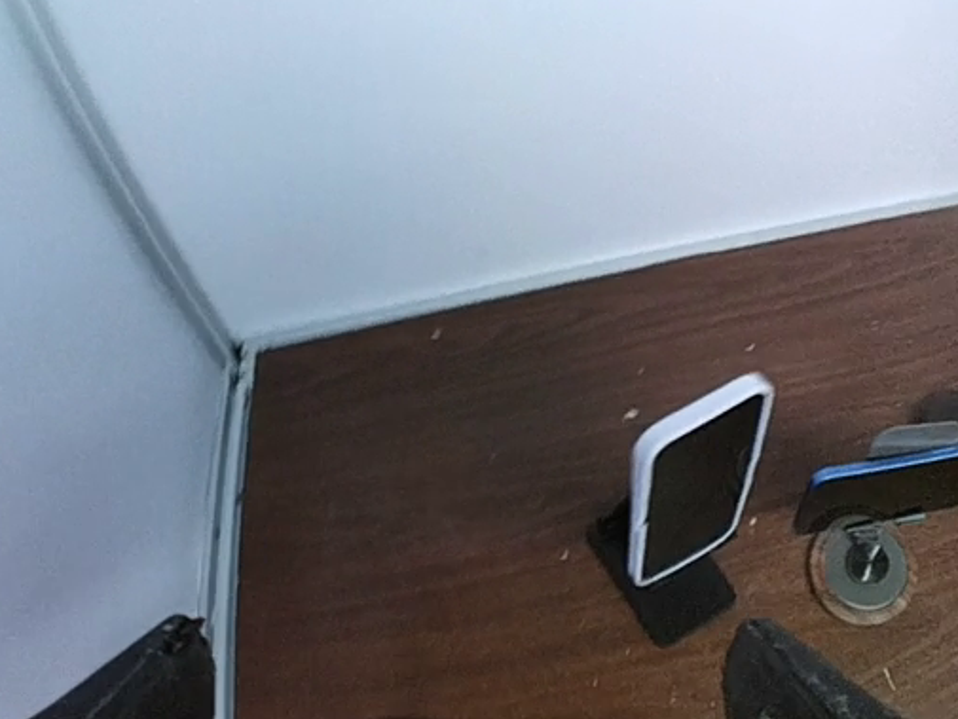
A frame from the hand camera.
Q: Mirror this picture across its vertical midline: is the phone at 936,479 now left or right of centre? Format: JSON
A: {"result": "left"}
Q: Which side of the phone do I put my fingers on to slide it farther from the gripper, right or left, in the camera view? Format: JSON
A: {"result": "left"}
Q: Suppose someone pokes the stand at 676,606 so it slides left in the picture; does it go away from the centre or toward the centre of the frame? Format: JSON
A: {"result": "toward the centre"}
